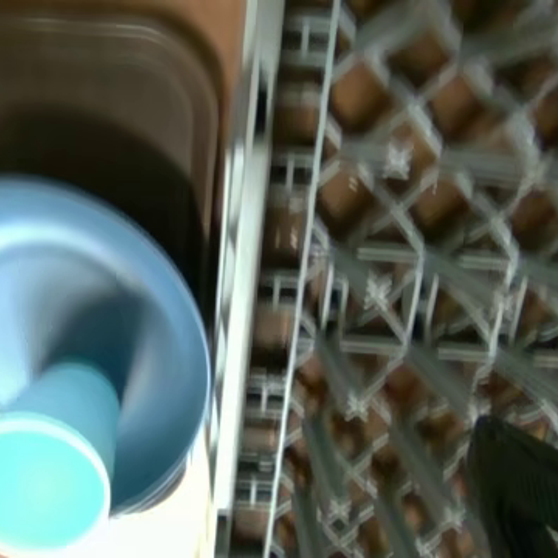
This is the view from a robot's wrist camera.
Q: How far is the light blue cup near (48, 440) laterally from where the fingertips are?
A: Roughly 3.0 in left.
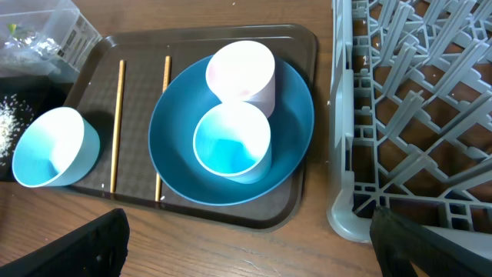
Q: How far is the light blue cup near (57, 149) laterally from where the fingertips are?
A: Roughly 11.8 in left.
